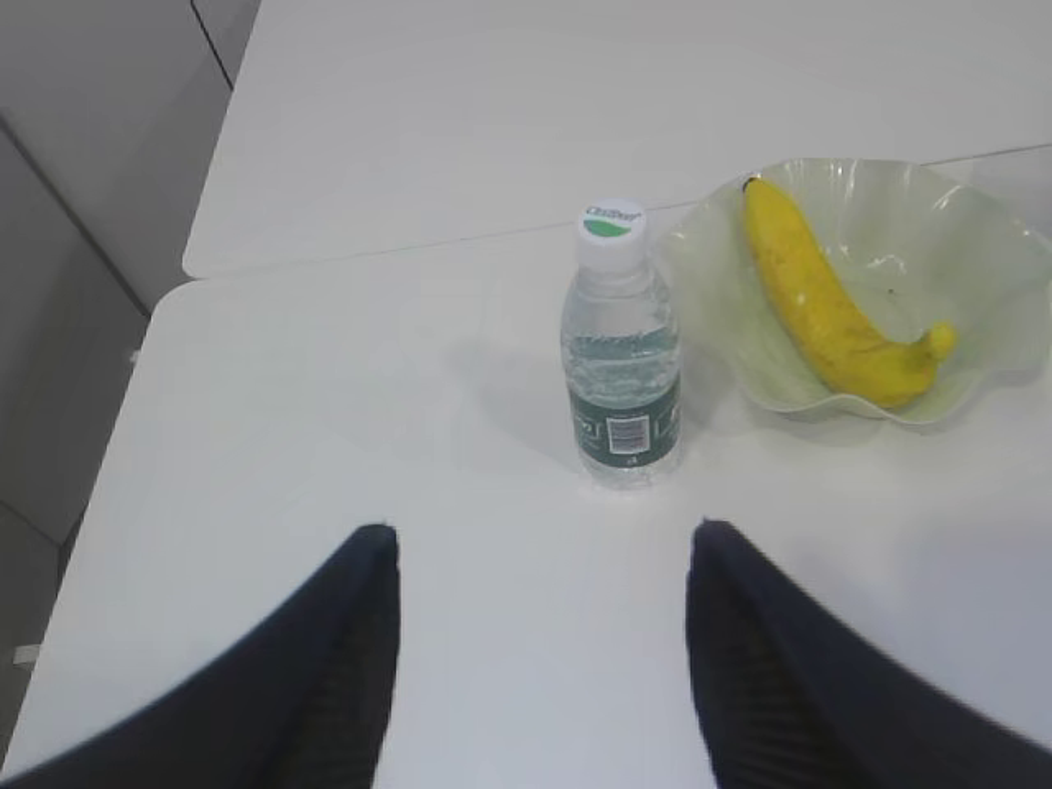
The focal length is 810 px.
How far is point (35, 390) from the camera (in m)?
1.130
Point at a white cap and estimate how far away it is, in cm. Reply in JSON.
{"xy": [612, 226], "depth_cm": 33.0}
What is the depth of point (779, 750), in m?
0.083
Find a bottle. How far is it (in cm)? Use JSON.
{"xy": [618, 321], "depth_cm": 36.1}
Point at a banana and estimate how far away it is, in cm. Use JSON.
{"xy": [875, 369], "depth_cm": 41.8}
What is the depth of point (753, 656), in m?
0.091
